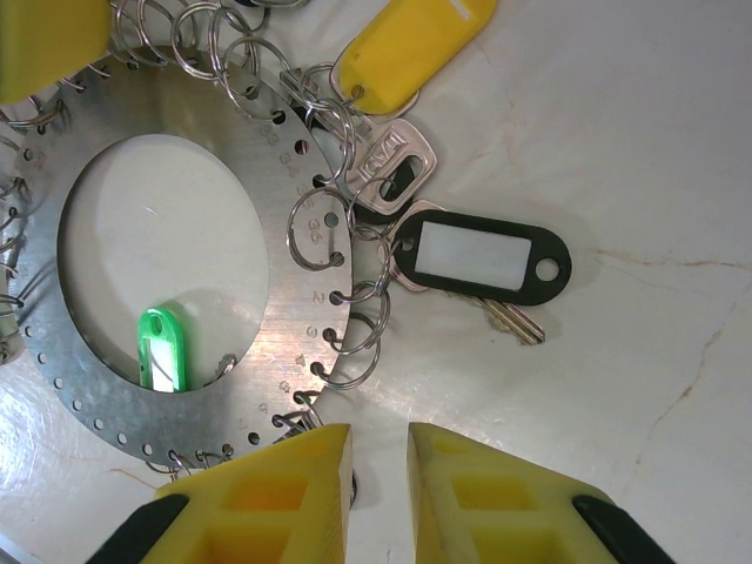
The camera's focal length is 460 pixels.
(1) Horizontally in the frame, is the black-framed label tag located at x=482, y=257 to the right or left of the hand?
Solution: right
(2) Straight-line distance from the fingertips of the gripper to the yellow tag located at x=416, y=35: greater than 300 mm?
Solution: no
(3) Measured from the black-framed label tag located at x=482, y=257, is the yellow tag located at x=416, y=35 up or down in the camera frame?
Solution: up
